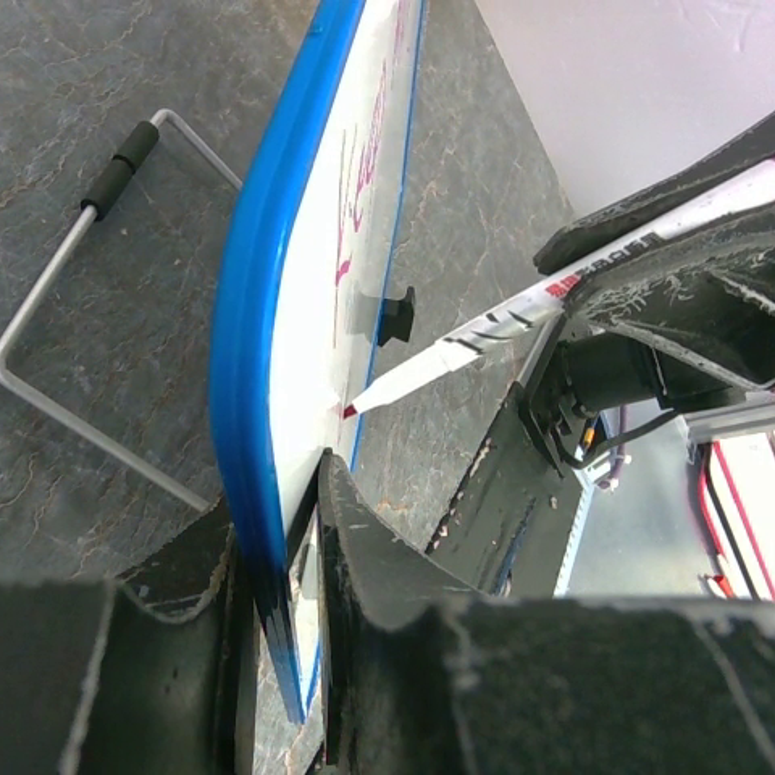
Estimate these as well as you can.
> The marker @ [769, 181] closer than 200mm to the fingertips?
yes
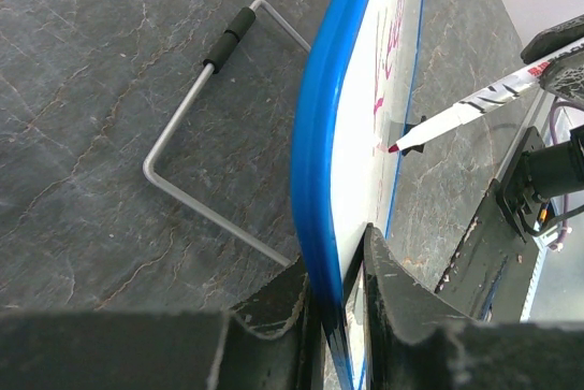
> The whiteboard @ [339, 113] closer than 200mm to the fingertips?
yes
